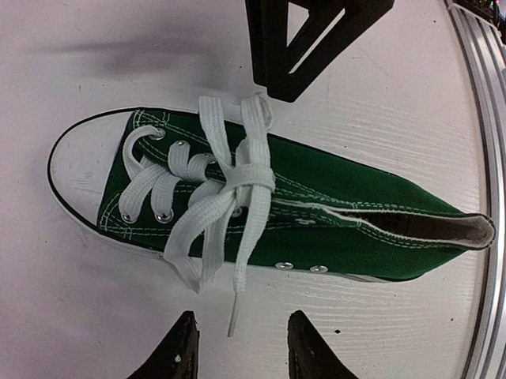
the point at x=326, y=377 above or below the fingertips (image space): Below.
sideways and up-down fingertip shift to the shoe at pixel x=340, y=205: Right: 0.042 m, then up: 0.028 m.
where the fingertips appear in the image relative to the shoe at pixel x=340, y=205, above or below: Below.
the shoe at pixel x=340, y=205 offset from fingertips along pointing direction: 0.039 m.
